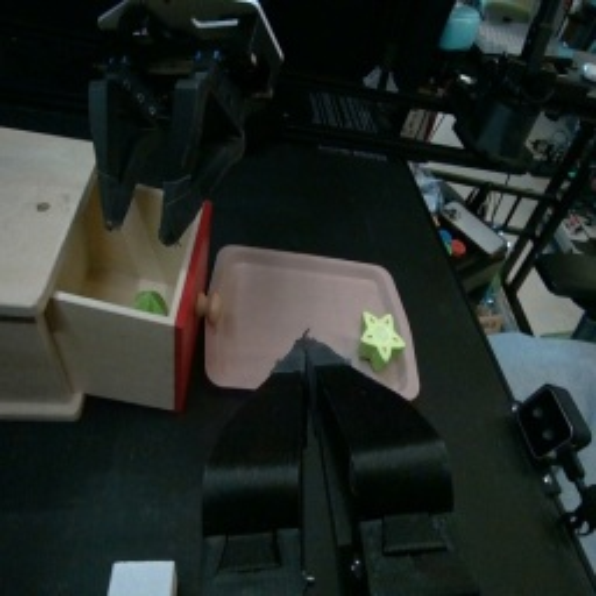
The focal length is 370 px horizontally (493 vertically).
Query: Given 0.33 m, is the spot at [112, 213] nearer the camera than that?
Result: yes
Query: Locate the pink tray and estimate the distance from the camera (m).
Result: [280, 327], 0.392 m
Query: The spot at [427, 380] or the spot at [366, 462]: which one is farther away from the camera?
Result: The spot at [427, 380] is more distant.
